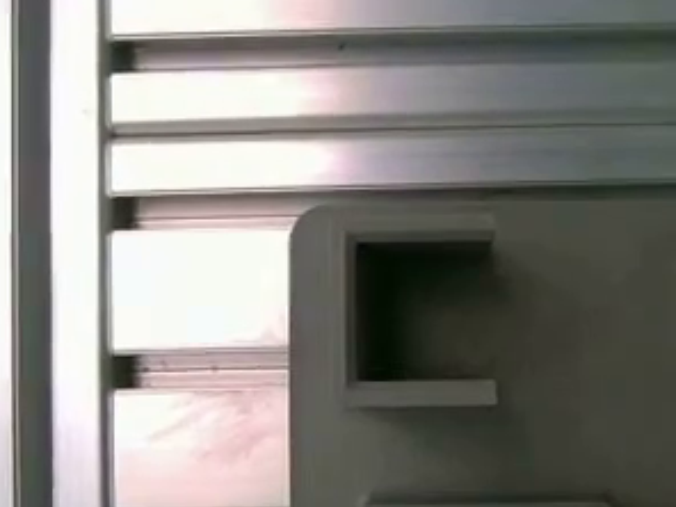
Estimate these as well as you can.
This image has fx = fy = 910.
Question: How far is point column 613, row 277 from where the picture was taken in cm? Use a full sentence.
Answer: Looking through the camera, point column 613, row 277 is about 21.5cm away.

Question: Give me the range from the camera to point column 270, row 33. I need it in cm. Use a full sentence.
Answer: Relative to the camera, point column 270, row 33 sits at a depth of 23.8cm.

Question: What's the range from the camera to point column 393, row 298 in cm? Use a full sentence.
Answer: From the viewpoint of this photo, point column 393, row 298 is 22.0cm away.

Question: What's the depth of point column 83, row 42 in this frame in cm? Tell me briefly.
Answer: From the lens, point column 83, row 42 is about 24.2cm away.

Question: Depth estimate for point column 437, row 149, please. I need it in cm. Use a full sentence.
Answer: The image puts point column 437, row 149 at a depth of 23.0cm.

